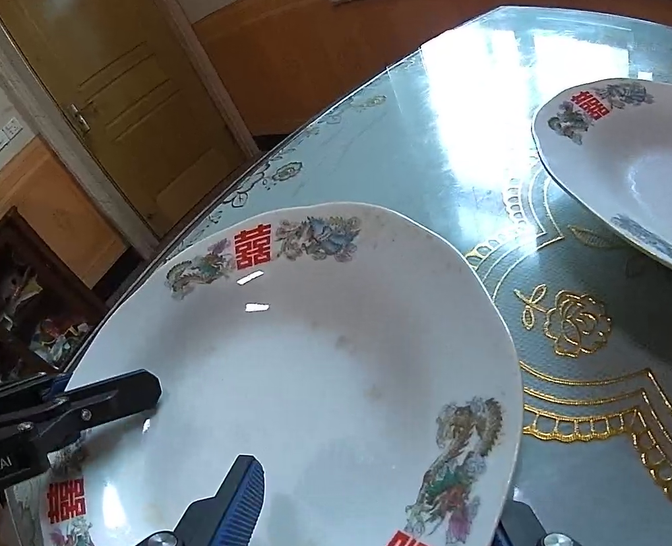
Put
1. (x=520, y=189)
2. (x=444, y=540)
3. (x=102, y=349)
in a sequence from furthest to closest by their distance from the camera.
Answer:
1. (x=520, y=189)
2. (x=102, y=349)
3. (x=444, y=540)

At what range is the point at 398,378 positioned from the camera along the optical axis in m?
0.133

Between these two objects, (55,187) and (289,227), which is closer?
(289,227)

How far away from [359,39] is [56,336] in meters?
1.900

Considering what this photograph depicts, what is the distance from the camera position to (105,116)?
1.857 m

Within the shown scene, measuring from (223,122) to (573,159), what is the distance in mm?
2587

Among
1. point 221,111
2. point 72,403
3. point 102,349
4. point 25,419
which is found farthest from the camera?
point 221,111

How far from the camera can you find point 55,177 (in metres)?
1.725

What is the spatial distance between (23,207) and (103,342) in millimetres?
2102

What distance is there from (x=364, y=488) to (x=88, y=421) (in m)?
0.123

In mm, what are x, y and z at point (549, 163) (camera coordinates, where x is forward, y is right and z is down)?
(152, 89, -51)

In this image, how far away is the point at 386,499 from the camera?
10.6 centimetres

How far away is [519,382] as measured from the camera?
9.3 centimetres

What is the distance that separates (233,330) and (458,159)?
6.74 inches

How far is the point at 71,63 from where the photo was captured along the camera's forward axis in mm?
1610

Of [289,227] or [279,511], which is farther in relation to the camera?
[289,227]

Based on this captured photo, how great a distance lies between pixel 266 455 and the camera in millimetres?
140

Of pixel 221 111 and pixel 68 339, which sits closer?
pixel 68 339

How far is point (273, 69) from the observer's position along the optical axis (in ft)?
6.387

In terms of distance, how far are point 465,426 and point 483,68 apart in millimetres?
382

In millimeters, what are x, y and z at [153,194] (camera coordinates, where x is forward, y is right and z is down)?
(2202, -1065, -503)

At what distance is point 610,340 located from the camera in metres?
0.129

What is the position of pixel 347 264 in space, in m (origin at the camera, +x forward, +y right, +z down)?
(0.164, 0.005, -0.004)
